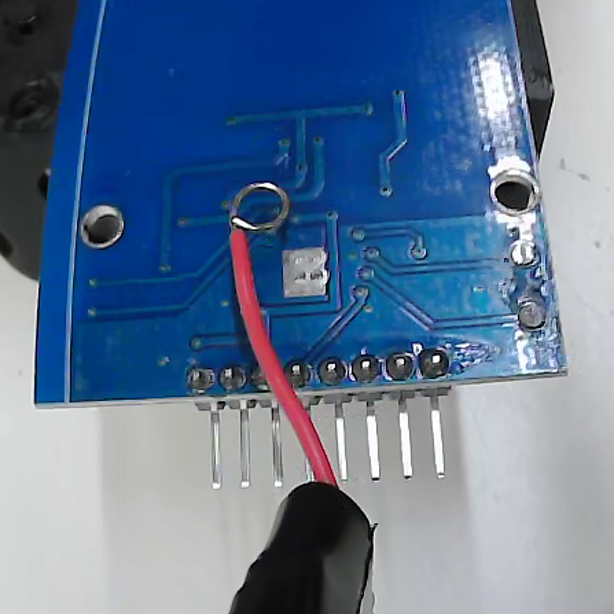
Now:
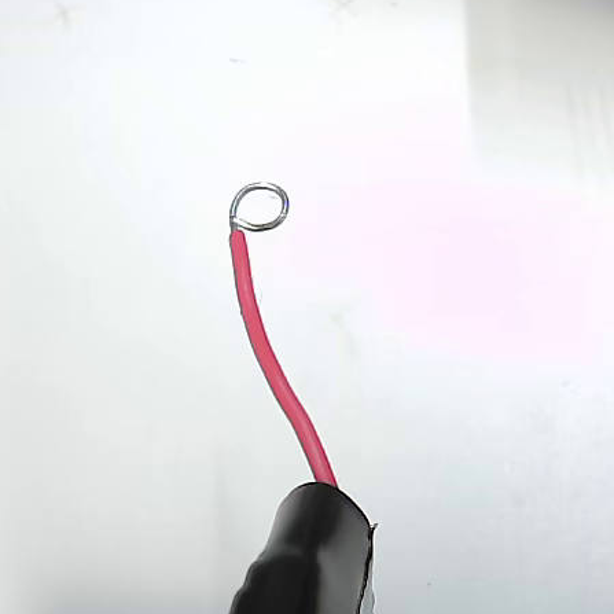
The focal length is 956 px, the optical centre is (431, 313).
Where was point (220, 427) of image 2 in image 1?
out of view
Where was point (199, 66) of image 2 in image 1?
out of view
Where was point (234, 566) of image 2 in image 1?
out of view
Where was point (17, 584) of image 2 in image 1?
out of view
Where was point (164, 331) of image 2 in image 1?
out of view
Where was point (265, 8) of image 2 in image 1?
out of view
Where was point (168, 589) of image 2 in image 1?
out of view
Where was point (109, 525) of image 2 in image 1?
out of view
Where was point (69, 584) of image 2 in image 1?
out of view
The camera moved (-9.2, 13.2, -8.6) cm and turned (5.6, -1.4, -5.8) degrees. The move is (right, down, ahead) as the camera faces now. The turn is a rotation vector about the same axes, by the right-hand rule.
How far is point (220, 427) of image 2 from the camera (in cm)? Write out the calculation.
Match in image 1: out of view, so can't triangulate
Estimated depth ≈ 24.3 cm
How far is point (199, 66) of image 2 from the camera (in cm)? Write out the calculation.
Match in image 1: out of view, so can't triangulate
Estimated depth ≈ 29.4 cm
